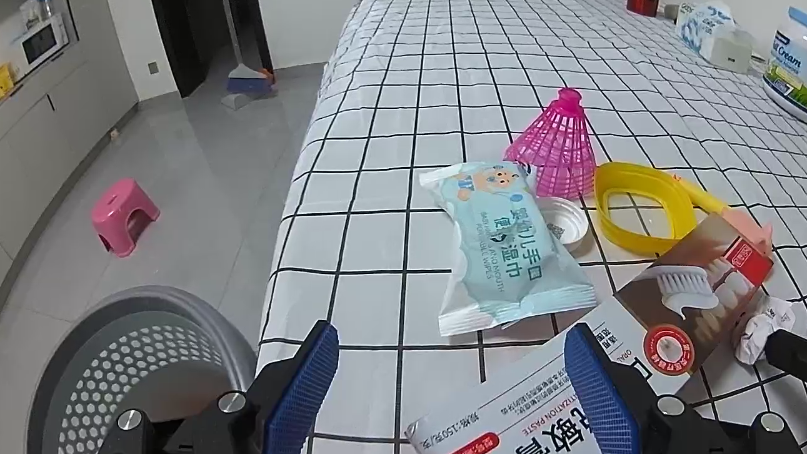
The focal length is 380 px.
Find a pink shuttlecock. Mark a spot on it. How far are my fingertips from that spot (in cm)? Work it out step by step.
Where the fingertips would meet: at (452, 328), depth ≈ 13.1 cm
Pink shuttlecock: at (555, 150), depth ≈ 23.7 cm
Ahead = object depth - fingertip depth = 23.7 - 13.1 = 10.6 cm
Right of the fingertips ≈ 6.6 cm
Down from the fingertips ≈ -8.4 cm
Total distance = sqrt(ahead^2 + right^2 + down^2) = sqrt(10.6^2 + 6.6^2 + (-8.4)^2) = 15.0 cm
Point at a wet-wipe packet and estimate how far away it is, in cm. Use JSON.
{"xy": [502, 247], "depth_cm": 17.9}
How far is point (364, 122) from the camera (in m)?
0.325
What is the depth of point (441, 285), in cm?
20.5
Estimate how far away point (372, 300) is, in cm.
19.9
